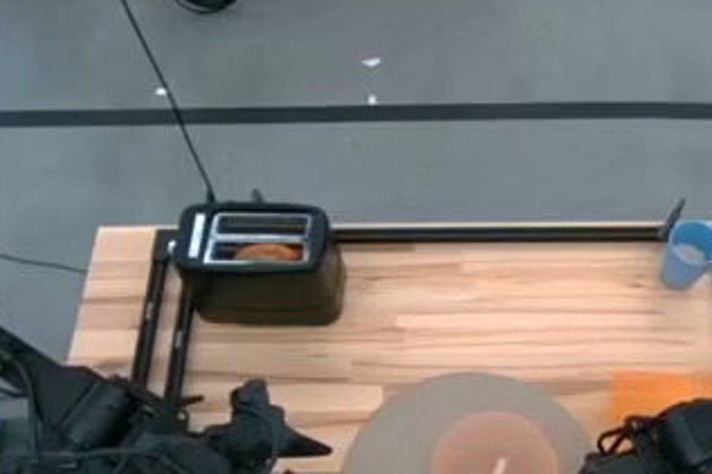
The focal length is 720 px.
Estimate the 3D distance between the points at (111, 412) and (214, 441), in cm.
9.9
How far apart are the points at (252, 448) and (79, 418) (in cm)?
15.1
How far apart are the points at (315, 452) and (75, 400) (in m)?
0.250
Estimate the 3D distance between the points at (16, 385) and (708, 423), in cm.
66.5
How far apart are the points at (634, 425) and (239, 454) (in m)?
0.509
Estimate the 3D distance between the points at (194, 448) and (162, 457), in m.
0.026
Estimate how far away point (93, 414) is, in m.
0.634
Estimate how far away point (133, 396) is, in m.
0.653
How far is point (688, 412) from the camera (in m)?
0.745
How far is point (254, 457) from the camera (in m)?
0.681
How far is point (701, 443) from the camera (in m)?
0.732
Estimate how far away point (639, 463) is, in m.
0.785
